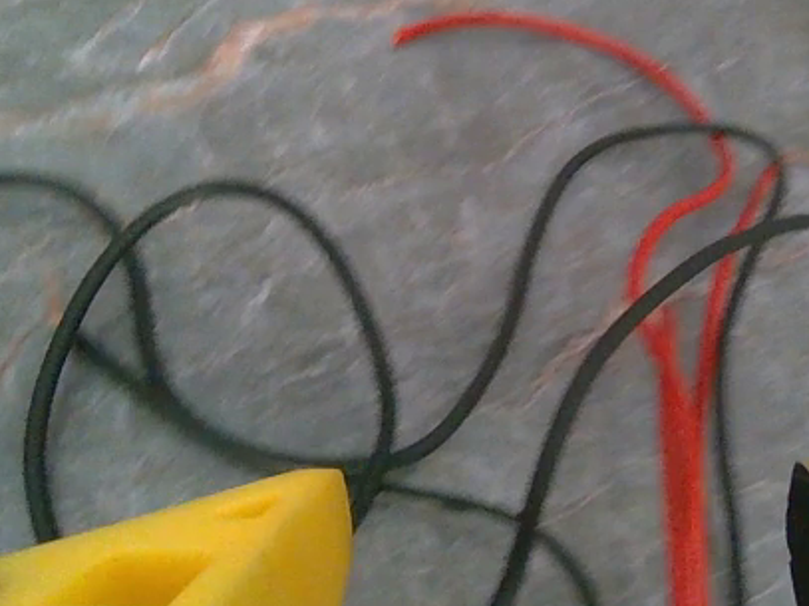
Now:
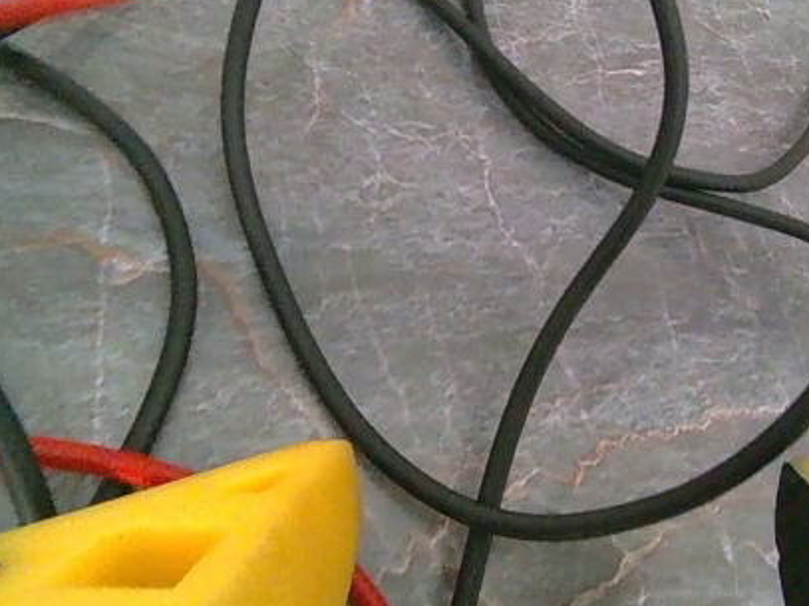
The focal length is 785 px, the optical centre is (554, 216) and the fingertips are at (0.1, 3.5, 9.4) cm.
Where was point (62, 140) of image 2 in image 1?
out of view
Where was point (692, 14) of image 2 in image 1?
[384, 286]
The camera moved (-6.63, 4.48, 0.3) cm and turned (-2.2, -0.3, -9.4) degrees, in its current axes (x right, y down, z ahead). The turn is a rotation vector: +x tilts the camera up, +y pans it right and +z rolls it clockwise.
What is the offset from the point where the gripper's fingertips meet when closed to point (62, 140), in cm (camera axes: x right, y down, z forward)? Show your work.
In image 1: out of view, so can't triangulate
Depth ~ 10.7 cm
Right of the camera = (x - centre x) * depth / focal length = (62 - 554) * 10.7 / 785 = -6.7 cm
Down from the camera = (y - centre y) * depth / focal length = (140 - 216) * 10.7 / 785 = -1.0 cm
Offset = (right, down, depth) - fingertips = (-6.7, -1.0, 10.7) - (0.1, 3.5, 9.4) = (-6.8, -4.5, 1.3) cm
Is that point where the fingertips would close? no
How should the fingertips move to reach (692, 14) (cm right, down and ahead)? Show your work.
In image 1: (384, 286)
Lens distortion: small
Corrected for the turn = (384, 286) rotated by (2.2, 0.3, 9.4) degrees = (382, 228)
Disparity in x = 382 - 692 = -310 px
Pixels from centre = 382 - 554 = -172 px
Depth = (focal length * move right - pixels from centre * move ahead) / disparity = (785 * (-6.63) - (-172) * 0.3) / (-310) = (-5204.55 - (-51.6)) / (-310) = -5152.95 / (-310) = 16.6 cm
Right of the camera = (x - centre x) * depth / focal length = (692 - 554) * 16.6 / 785 = 2.9 cm
Down from the camera = (y - centre y) * depth / focal length = (14 - 216) * 16.6 / 785 = -4.3 cm
Offset = (right, down, depth) - fingertips = (2.9, -4.3, 16.6) - (0.1, 3.5, 9.4) = (2.8, -7.8, 7.2) cm
Is that point where the fingertips would close? no
